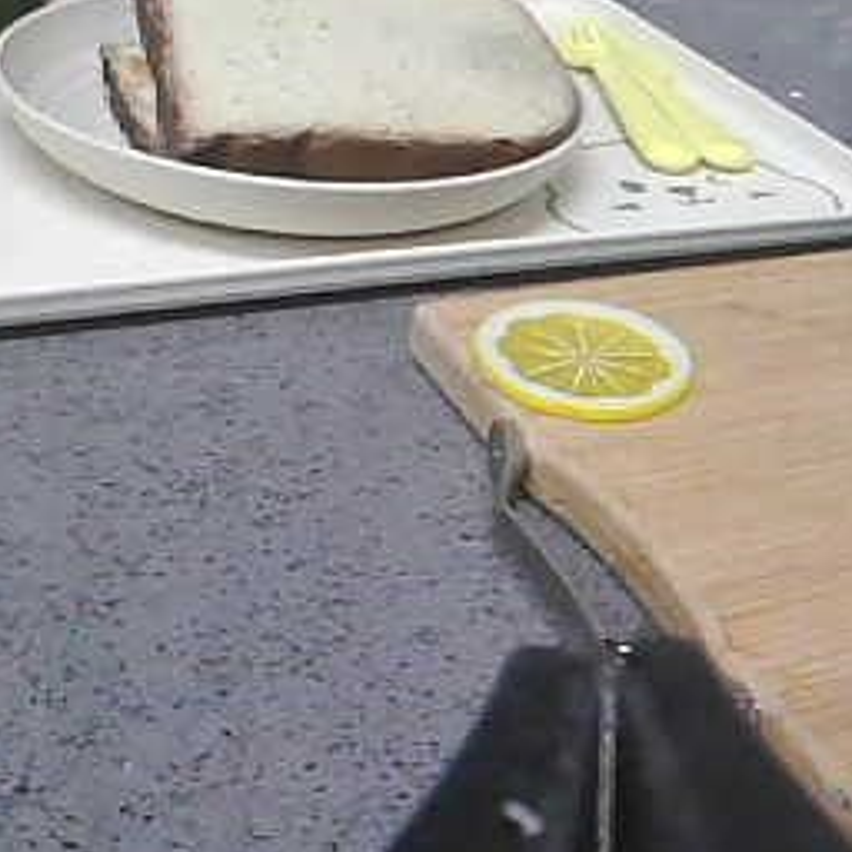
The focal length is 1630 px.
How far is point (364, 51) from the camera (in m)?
0.526
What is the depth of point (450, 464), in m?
0.410
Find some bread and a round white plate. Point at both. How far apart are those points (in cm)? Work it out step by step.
Bread: pixel (327, 68), depth: about 51.3 cm
Round white plate: pixel (48, 74), depth: about 55.8 cm
Gap across the image: about 10.3 cm
Depth gap = 55.8 - 51.3 = 4.5 cm
Total distance = sqrt(gap across the image^2 + depth gap^2) = sqrt(10.3^2 + 4.5^2) = 11.2 cm
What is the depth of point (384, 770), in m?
0.313
